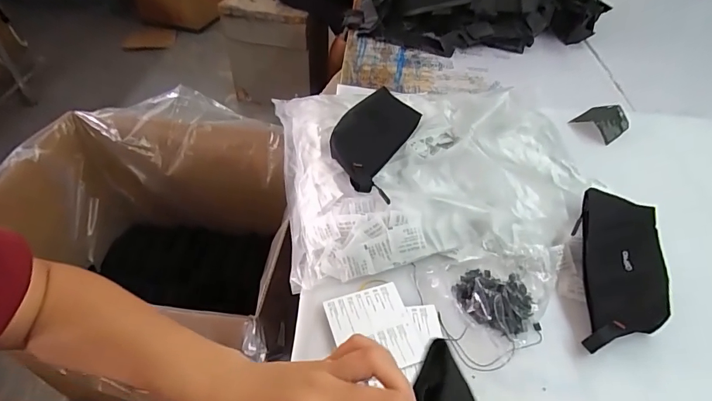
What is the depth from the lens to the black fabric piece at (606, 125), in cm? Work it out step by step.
Edge pixels: (568, 122), (628, 127)
Physical span across the view ≈ 11.4 cm
Span in pixels = √((628 - 568)² + (127 - 122)²) = 60 px
Focal length ≈ 410 px
Depth = focal length × physical span / span in pixels = 410 × 11.4 / 60 = 77.9 cm
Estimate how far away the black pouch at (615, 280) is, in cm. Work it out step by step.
Edge pixels: (590, 187), (606, 344)
Physical span across the view ≈ 19.1 cm
Span in pixels = √((606 - 590)² + (344 - 187)²) = 158 px
Depth = focal length × physical span / span in pixels = 410 × 19.1 / 158 = 49.6 cm
